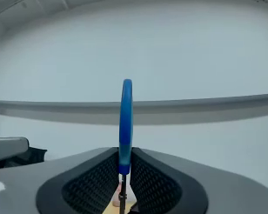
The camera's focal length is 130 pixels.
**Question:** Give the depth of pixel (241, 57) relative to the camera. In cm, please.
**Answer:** 95.2cm

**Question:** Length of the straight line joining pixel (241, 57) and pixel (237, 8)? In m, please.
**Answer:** 0.878m

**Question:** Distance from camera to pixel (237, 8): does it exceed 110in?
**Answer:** no

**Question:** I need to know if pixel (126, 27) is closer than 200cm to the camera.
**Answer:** yes

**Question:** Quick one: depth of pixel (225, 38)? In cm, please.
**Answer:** 103.5cm

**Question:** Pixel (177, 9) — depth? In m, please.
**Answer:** 1.245m

